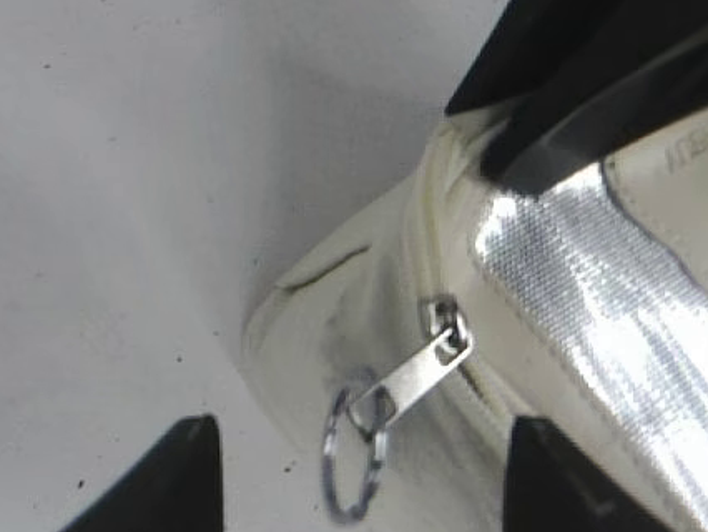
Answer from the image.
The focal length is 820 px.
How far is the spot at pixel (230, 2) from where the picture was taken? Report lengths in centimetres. 30.0 centimetres
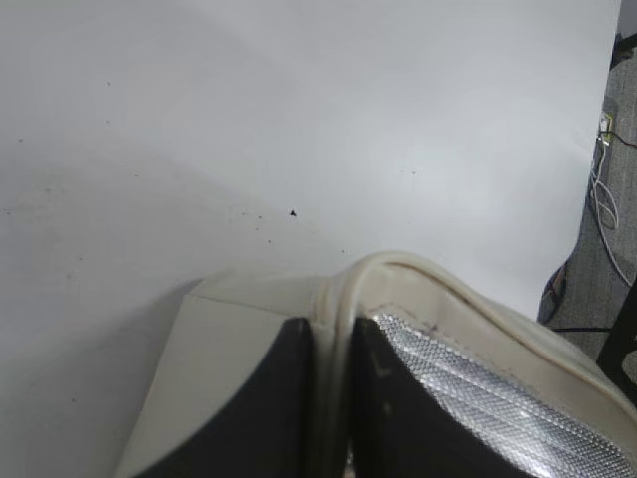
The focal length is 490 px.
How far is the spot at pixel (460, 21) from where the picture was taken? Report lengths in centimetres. 35.5 centimetres
